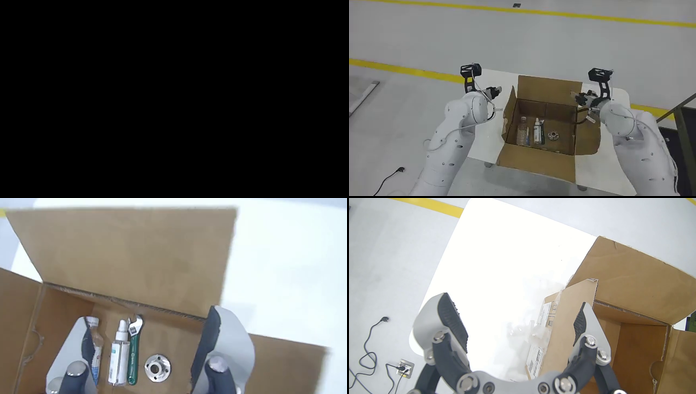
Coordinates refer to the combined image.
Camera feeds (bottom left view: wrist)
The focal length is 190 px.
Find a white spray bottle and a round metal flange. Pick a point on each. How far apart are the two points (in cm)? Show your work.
White spray bottle: at (118, 356), depth ≈ 40.7 cm
Round metal flange: at (157, 367), depth ≈ 41.0 cm
Offset across the image ≈ 8.8 cm
Depth offset = 41.0 - 40.7 = 0.3 cm
Straight-line distance = sqrt(offset across the image^2 + depth offset^2) = sqrt(8.8^2 + 0.3^2) = 8.8 cm
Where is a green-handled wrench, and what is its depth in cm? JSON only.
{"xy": [133, 352], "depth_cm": 42.6}
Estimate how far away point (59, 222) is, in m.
0.228
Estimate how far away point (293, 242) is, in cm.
36.9
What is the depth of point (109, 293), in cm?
28.2
